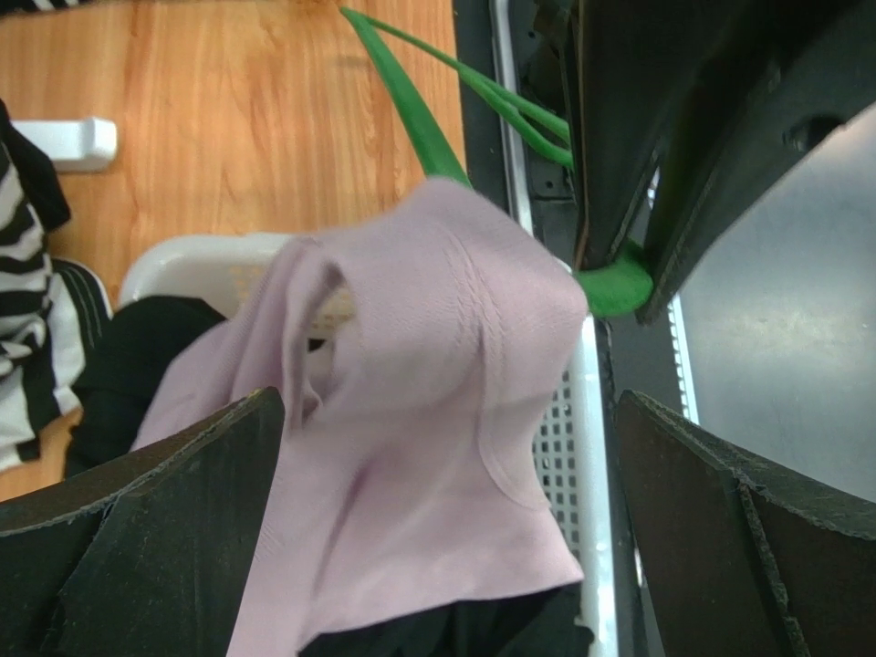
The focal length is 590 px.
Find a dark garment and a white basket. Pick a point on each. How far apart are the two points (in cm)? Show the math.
Dark garment: pixel (157, 325), depth ≈ 31.2 cm
White basket: pixel (198, 265), depth ≈ 32.8 cm
Difference in the image plane ≈ 3.6 cm
Depth difference = 32.8 - 31.2 = 1.6 cm
Total distance = √(difference in the image plane² + depth difference²) = √(3.6² + 1.6²) = 3.9 cm
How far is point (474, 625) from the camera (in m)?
0.281
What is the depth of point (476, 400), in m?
0.133
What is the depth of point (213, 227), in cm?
43.4
